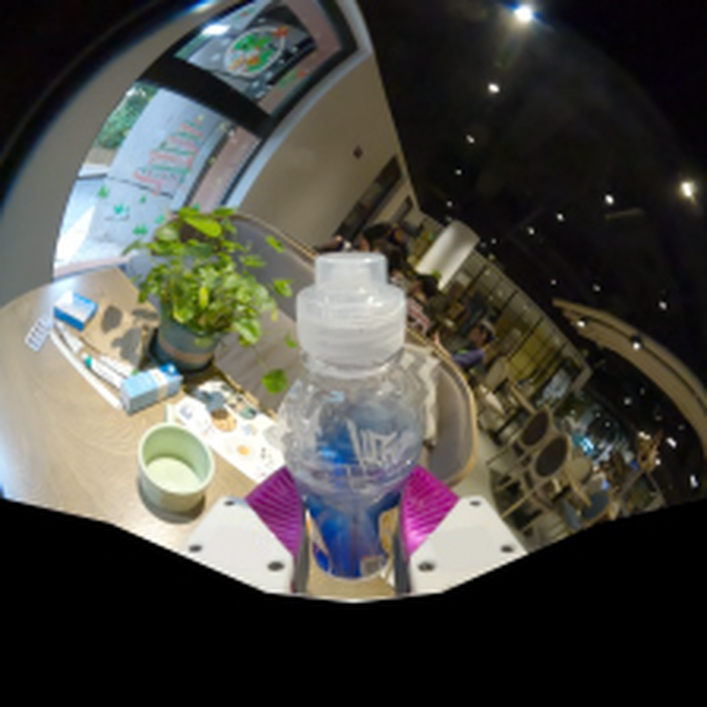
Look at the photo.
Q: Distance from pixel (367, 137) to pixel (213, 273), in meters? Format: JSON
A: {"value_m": 2.59}
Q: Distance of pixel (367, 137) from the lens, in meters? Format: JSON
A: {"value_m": 2.05}
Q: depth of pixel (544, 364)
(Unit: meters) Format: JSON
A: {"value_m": 5.26}
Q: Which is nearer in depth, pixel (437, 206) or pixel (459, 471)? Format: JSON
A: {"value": "pixel (459, 471)"}
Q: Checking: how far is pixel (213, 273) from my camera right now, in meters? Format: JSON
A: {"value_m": 0.37}
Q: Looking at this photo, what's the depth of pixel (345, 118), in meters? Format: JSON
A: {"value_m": 1.58}
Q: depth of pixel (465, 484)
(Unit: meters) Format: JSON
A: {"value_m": 2.21}
